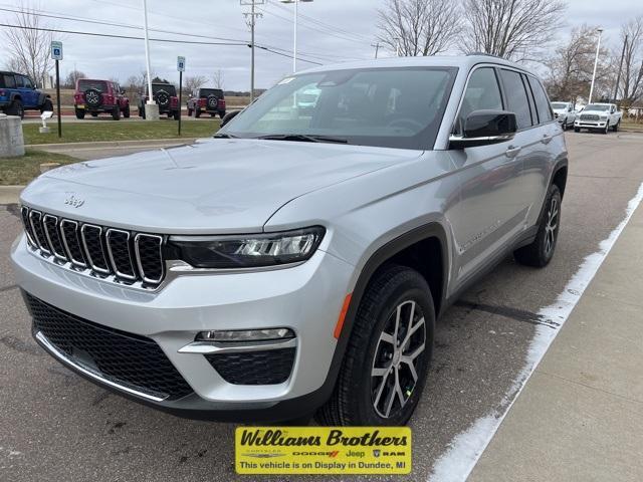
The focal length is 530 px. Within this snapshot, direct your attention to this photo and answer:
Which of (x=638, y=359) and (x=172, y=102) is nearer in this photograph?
(x=638, y=359)

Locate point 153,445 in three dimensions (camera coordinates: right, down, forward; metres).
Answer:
(-0.79, 0.96, 2.47)

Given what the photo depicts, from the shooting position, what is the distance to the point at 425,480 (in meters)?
2.27

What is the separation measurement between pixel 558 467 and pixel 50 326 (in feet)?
7.77

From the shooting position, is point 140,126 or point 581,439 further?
point 140,126

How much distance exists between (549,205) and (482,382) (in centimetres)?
249

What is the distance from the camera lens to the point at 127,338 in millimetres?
1964

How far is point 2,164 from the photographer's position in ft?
31.2

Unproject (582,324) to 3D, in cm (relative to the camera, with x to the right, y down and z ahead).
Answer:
(193, 62, 390)

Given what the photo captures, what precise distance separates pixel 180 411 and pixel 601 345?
9.62 ft

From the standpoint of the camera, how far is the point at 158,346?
1.89m

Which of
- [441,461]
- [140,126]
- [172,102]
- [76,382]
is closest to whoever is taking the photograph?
[441,461]

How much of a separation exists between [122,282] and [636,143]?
2800 cm

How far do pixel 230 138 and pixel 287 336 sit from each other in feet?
6.61

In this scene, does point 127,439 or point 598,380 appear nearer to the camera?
point 127,439

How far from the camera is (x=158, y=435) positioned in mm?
2545

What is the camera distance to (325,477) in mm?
2285

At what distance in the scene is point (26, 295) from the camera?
8.21 feet

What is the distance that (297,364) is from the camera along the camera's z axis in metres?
1.88

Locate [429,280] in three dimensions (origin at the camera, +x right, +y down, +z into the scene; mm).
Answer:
(579, 213, 2824)

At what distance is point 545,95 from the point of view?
5121mm

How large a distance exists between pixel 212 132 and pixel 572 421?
720 inches

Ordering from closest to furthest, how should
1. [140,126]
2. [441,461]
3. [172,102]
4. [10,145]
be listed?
[441,461]
[10,145]
[140,126]
[172,102]
